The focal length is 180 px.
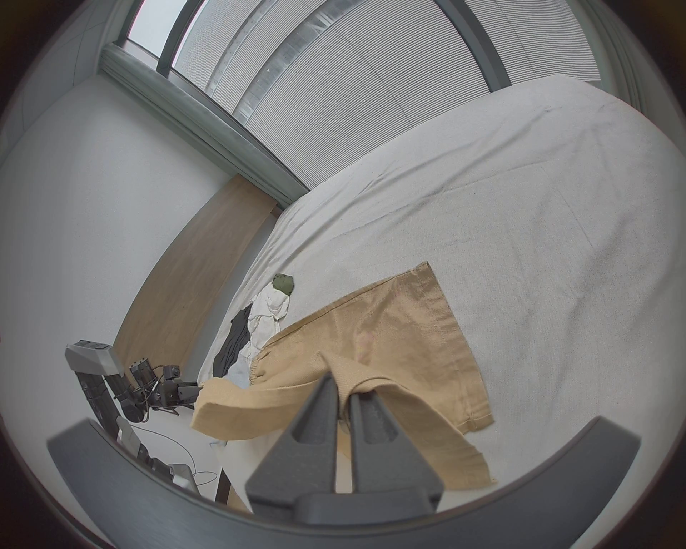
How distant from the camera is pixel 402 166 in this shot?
52.8 centimetres

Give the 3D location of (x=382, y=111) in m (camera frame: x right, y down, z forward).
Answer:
(0.218, -0.878, 0.779)

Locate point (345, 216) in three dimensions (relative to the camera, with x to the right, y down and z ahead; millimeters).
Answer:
(11, -190, 579)

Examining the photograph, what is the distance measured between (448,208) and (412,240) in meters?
0.097

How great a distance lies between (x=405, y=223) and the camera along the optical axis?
1.228 ft

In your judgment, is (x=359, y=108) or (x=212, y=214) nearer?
(x=359, y=108)

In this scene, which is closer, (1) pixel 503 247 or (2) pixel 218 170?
(1) pixel 503 247

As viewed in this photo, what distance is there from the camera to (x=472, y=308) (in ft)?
0.661

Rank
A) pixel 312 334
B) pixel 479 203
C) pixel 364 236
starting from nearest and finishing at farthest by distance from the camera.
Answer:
pixel 479 203
pixel 312 334
pixel 364 236

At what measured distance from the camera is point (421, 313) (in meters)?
0.243

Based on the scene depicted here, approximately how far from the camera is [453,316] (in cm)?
21.2

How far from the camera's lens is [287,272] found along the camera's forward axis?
0.653m

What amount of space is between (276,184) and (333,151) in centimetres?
46.3

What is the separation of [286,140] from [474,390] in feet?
4.749

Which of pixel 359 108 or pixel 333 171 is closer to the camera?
pixel 359 108

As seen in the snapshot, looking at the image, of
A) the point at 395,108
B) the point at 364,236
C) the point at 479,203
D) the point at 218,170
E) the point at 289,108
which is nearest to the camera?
the point at 479,203

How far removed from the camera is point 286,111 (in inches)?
34.43

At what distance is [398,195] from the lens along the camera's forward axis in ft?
1.462

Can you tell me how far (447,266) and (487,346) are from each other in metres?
0.131

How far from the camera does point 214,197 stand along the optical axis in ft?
3.369

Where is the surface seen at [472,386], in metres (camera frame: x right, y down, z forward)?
(0.136, 0.116, 0.150)

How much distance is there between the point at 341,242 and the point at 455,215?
299 mm

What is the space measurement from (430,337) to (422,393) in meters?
0.069
